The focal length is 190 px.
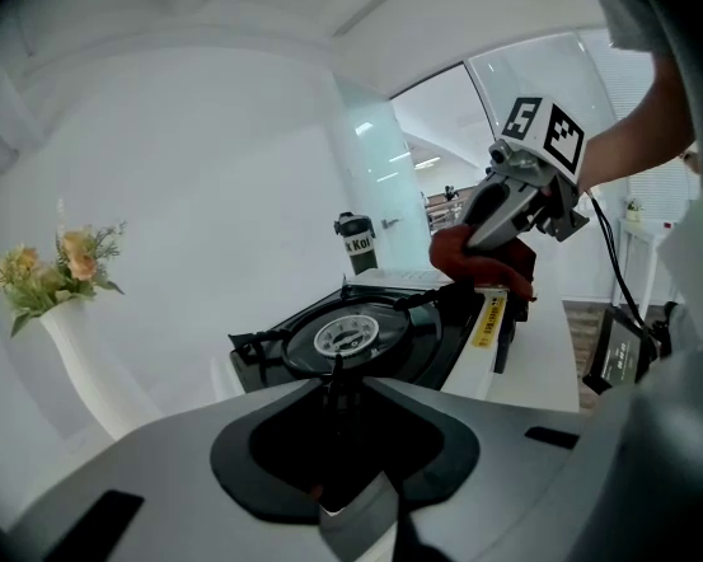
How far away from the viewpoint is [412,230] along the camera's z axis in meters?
1.848

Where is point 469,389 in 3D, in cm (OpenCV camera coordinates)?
(7.0, 6.4, 9.5)

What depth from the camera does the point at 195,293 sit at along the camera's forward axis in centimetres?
68.9

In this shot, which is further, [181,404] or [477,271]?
[181,404]

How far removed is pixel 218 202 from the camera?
738 mm

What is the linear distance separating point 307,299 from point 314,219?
479mm

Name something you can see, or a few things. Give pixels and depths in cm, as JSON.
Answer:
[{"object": "cloth", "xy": [486, 262], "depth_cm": 18.1}]

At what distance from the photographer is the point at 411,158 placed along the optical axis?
6.056 ft

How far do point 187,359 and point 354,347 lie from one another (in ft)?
3.031

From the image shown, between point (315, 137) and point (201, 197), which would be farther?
point (315, 137)

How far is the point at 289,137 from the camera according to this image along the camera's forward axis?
955mm

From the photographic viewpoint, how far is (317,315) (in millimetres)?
238

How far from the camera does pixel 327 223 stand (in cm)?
116.7

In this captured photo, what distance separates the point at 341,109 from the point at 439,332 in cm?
173.0

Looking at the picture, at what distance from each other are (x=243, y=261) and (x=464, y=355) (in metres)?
0.940

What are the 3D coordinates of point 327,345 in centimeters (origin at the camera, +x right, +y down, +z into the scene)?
(-2.4, 6.4, 18.4)

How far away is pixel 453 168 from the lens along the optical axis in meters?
3.132

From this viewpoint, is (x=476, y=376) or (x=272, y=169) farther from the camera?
(x=272, y=169)
